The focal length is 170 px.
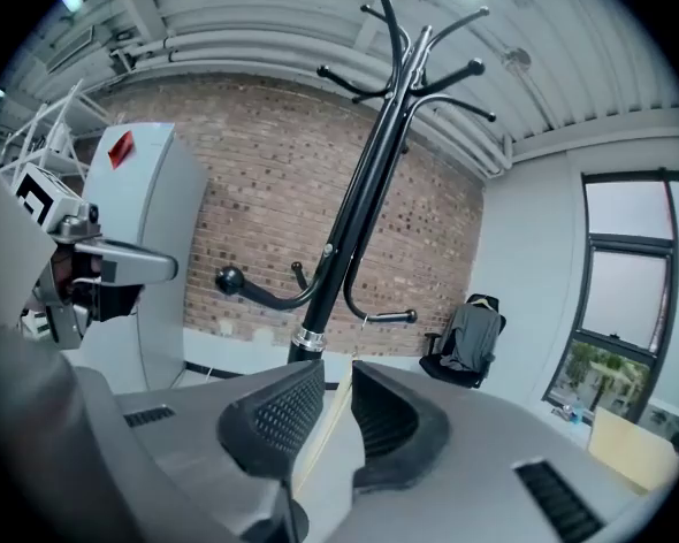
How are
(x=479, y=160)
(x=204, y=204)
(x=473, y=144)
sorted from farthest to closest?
(x=479, y=160)
(x=473, y=144)
(x=204, y=204)

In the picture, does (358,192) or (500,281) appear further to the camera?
(500,281)

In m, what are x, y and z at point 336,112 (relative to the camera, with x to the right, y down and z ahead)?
(-0.025, -1.283, 1.106)

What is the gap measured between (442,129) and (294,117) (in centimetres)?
128.0

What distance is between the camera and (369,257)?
134.1cm

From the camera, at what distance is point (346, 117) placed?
113.2 cm

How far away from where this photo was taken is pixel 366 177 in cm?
19.6

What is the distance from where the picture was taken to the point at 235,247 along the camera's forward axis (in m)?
1.086

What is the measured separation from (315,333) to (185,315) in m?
1.417

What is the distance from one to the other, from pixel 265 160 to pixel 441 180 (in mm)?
1557

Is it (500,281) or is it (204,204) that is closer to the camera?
(204,204)

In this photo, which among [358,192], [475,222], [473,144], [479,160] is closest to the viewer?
[358,192]

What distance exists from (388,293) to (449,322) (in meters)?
0.814

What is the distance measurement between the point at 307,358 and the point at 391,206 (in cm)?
136.8

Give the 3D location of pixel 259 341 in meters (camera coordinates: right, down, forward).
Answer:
(-0.617, 0.537, 1.218)

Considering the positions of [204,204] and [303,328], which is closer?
[303,328]

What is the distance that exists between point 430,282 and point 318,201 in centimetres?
123.8

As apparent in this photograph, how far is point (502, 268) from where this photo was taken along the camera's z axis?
4.482ft

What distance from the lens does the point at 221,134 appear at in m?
0.925

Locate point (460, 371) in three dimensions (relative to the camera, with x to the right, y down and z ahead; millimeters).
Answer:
(1069, 878, 1216)

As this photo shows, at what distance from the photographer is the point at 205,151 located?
0.917 m

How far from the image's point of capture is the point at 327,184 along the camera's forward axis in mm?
1180

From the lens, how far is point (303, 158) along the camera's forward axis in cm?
110.8
